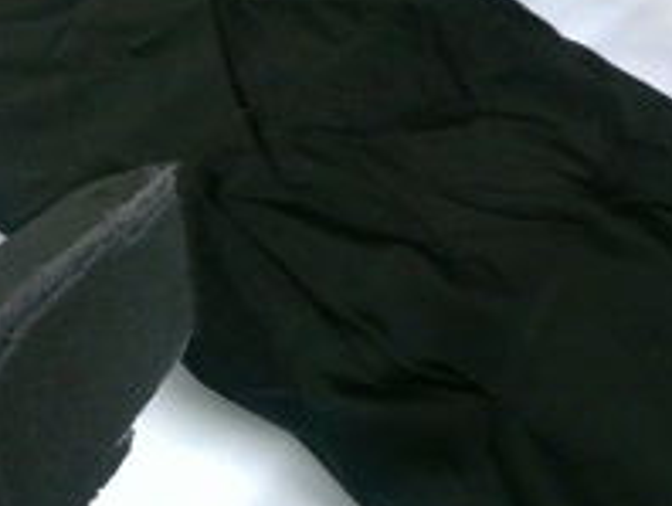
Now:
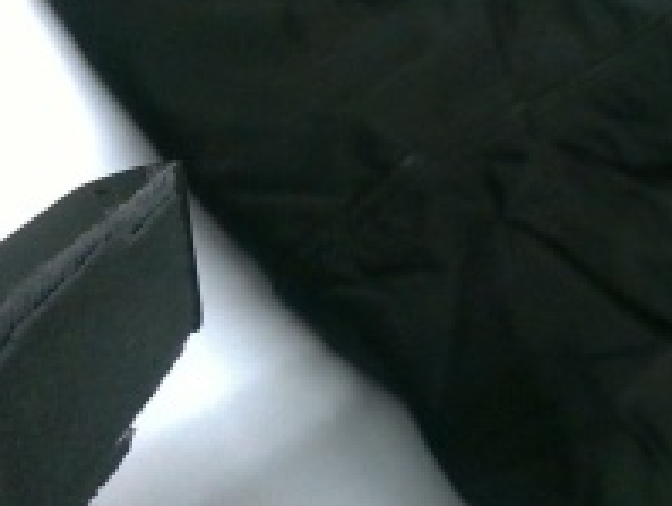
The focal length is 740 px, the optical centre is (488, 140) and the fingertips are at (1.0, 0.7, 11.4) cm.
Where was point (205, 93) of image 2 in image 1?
[15, 163]
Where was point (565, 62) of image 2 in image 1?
[302, 62]
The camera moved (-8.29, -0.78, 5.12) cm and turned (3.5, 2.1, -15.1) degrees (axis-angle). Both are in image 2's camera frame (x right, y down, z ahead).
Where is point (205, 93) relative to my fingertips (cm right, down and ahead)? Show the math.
Match in image 1: (15, 163)
Lens distortion: small
With the camera's turn undone = (15, 163) rotated by (-3.5, -2.1, 15.1) degrees = (-18, 78)
Shift in x = -18 - 205 = -223 px
Pixels from centre = -18 - 488 = -506 px
Depth = (focal length * move right - pixels from centre * move ahead) / shift = (740 * (-8.29) - (-506) * 5.12) / (-223) = (-6134.6 - (-2590.72)) / (-223) = -3543.88 / (-223) = 15.9 cm
Right of the camera = (x - centre x) * depth / focal length = (205 - 488) * 15.9 / 740 = -6.1 cm
Down from the camera = (y - centre y) * depth / focal length = (93 - 140) * 15.9 / 740 = -1.0 cm
Offset = (right, down, depth) - fingertips = (-6.1, -1.0, 15.9) - (1.0, 0.7, 11.4) = (-7.1, -1.7, 4.5) cm
Would closing now pinch that exact spot? no
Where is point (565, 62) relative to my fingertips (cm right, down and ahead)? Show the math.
Match in image 1: (302, 62)
Lens distortion: small
With the camera's turn undone = (302, 62) rotated by (-3.5, -2.1, 15.1) degrees = (296, 57)
Shift in x = 296 - 565 = -269 px
Pixels from centre = 296 - 488 = -192 px
Depth = (focal length * move right - pixels from centre * move ahead) / shift = (740 * (-8.29) - (-192) * 5.12) / (-269) = (-6134.6 - (-983.04)) / (-269) = -5151.56 / (-269) = 19.2 cm
Right of the camera = (x - centre x) * depth / focal length = (565 - 488) * 19.2 / 740 = 2.0 cm
Down from the camera = (y - centre y) * depth / focal length = (62 - 140) * 19.2 / 740 = -2.0 cm
Offset = (right, down, depth) - fingertips = (2.0, -2.0, 19.2) - (1.0, 0.7, 11.4) = (1.0, -2.7, 7.8) cm
Would closing now pinch that exact spot? no
